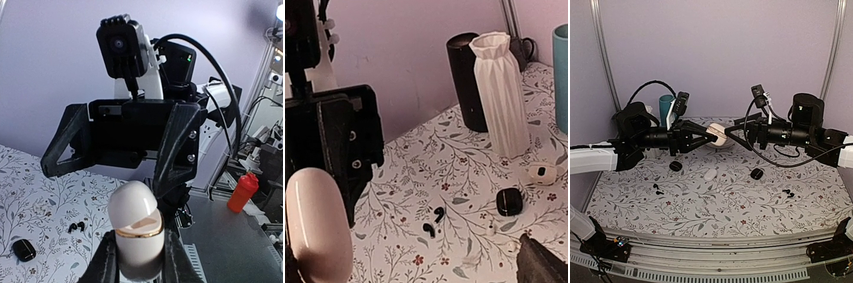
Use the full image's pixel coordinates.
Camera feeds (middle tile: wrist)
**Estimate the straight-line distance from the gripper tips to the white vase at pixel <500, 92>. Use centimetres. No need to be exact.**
42

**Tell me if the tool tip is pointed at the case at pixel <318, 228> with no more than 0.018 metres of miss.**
No.

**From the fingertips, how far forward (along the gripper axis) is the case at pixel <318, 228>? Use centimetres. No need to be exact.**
1

